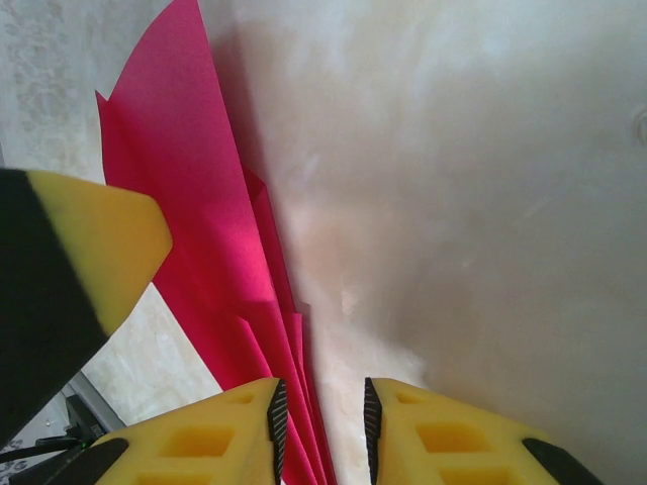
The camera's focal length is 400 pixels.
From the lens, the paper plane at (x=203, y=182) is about 13.1cm away.
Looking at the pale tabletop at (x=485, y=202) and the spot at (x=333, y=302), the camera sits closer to the pale tabletop at (x=485, y=202).
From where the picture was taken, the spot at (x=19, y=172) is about 7.2cm away.
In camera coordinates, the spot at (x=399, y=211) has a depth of 9.5cm.
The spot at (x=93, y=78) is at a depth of 22.2cm.
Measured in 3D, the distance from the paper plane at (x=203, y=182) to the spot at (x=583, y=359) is 11.4cm.
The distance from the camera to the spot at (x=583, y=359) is 7.2cm.
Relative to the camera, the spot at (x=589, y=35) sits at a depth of 6.4cm.
